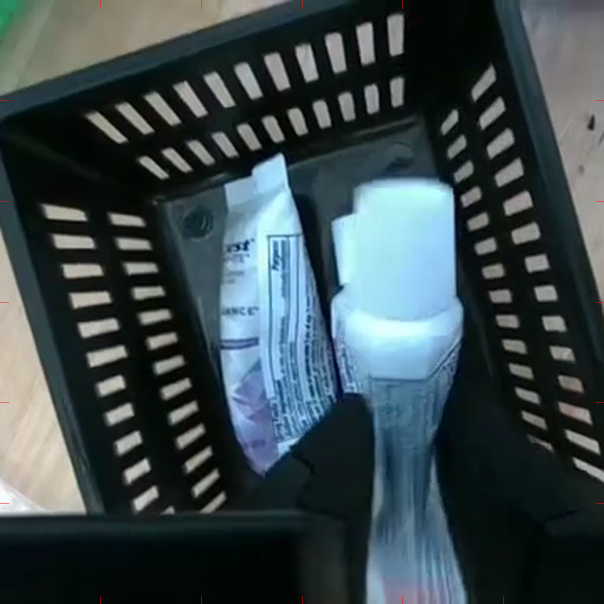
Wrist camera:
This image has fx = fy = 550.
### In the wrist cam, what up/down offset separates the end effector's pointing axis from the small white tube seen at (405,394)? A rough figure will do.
Jog 1 centimetre up.

